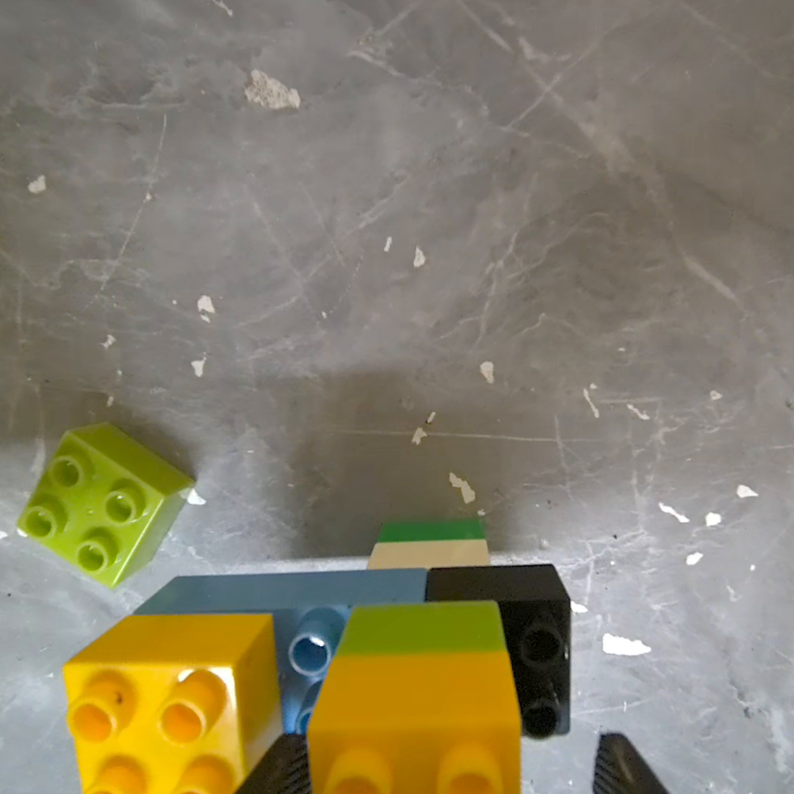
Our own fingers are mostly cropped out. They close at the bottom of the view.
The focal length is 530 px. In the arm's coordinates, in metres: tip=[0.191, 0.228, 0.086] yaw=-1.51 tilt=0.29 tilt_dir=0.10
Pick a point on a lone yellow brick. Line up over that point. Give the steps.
Lone yellow brick: at (167, 714)
Going straight down, the gripper lands at: (447, 760)
Error right in the image: about -0.050 m
Error up in the image: about 0.008 m
Image right, in the arm's axes = (cos(yaw), sin(yaw)) = (cos(-1.51), sin(-1.51)) = (0.061, -0.998)
Image up, in the arm's axes = (-sin(yaw), cos(yaw)) = (0.998, 0.061)
Move = error right * image right + error up * image up = -0.050 * (0.061, -0.998) + 0.008 * (0.998, 0.061) = (0.005, 0.050) m
New position = tip + move = (0.191, 0.228) + (0.005, 0.050) = (0.196, 0.278) m
Length of the move = sqrt(0.005^2 + 0.050^2) = 0.050 m
Lined up already (within 0.02 m)? 0.050 >= 0.02, so no
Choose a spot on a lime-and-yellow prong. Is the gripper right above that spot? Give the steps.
Lime-and-yellow prong: at (419, 723)
Going straight down, the gripper lands at: (447, 760)
Error right in the image: about -0.004 m
Error up in the image: about 0.016 m
Image right, in the arm's axes = (cos(yaw), sin(yaw)) = (cos(-1.51), sin(-1.51)) = (0.061, -0.998)
Image up, in the arm's axes = (-sin(yaw), cos(yaw)) = (0.998, 0.061)
Move = error right * image right + error up * image up = -0.004 * (0.061, -0.998) + 0.016 * (0.998, 0.061) = (0.016, 0.005) m
New position = tip + move = (0.191, 0.228) + (0.016, 0.005) = (0.207, 0.233) m
Length of the move = sqrt(0.016^2 + 0.005^2) = 0.017 m
Lined up (within 0.02 m)? 0.017 < 0.02, so yes
